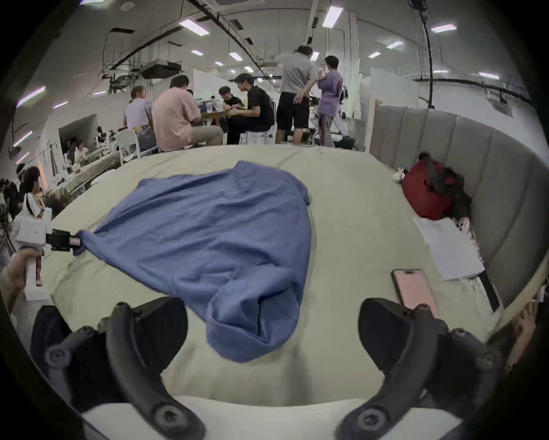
Guess how far the spot at pixel (154,284) is from the lens. -> Looks like 20.0cm.
What's the depth to the spot at pixel (324,130)? -> Close to 211.7cm.
For the log: distance between the spot at pixel (304,260) and the spot at pixel (154,284)? -> roughly 24.3cm
